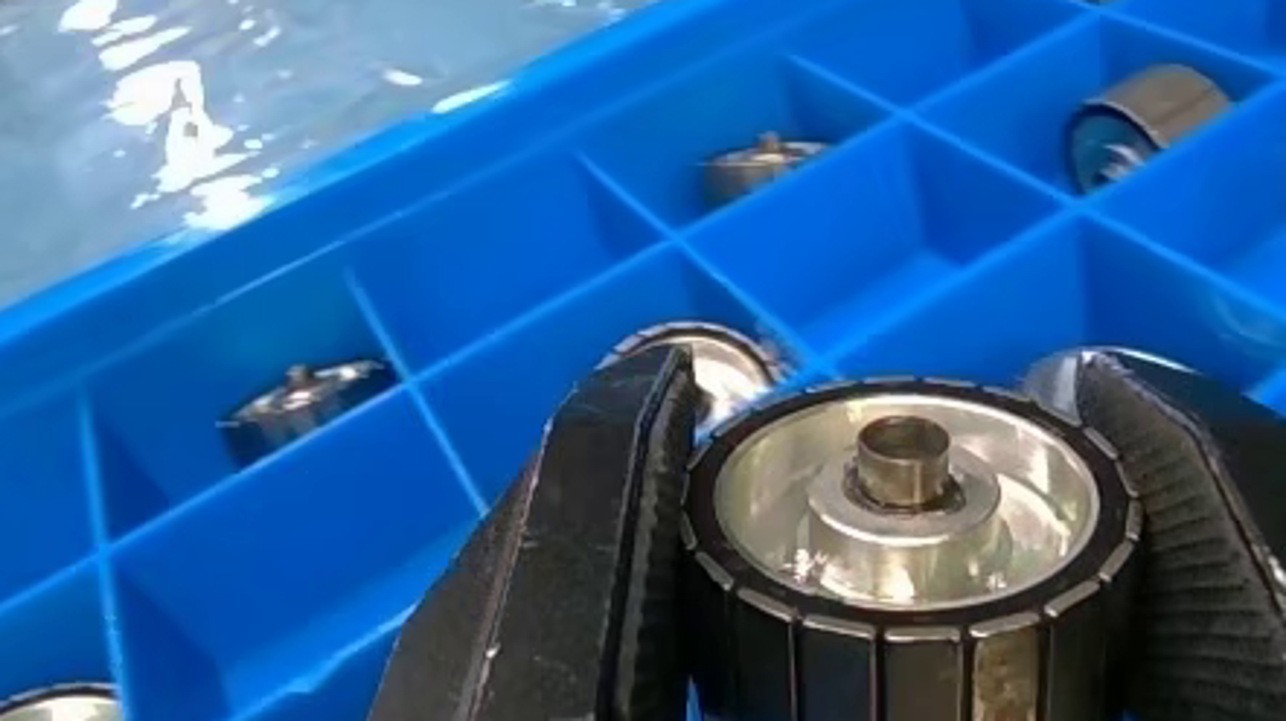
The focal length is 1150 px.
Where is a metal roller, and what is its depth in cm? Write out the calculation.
Location: (906, 594)
Endpoints: (691, 622), (1127, 622)
Size in the image = 1127 - 691 = 436 px
Real size: about 2.9 cm
Distance from the camera = focal length * real size / size in the image = 1150 * 2.9 / 436 = 7.6 cm
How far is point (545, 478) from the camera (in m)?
0.07
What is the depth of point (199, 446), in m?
0.23
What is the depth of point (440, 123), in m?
0.24
